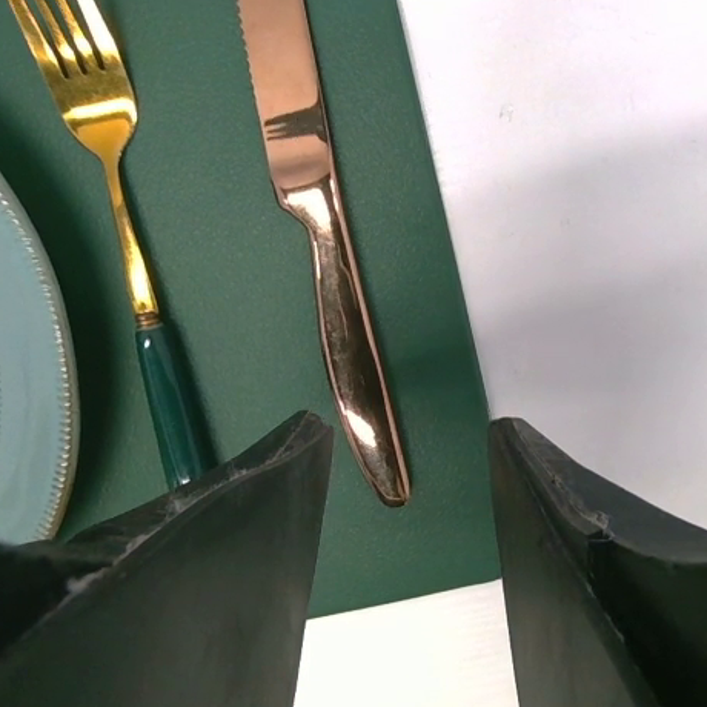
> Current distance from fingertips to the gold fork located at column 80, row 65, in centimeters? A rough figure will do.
around 14 cm
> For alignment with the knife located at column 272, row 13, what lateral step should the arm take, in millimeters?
left by 39 mm
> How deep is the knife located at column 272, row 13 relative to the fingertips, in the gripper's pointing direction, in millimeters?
around 103 mm
